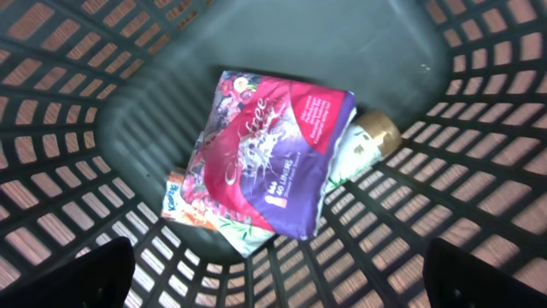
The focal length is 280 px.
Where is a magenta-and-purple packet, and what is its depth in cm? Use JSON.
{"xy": [269, 154], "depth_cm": 22.8}
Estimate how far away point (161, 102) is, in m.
0.30
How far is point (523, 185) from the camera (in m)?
0.16
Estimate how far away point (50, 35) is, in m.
0.17
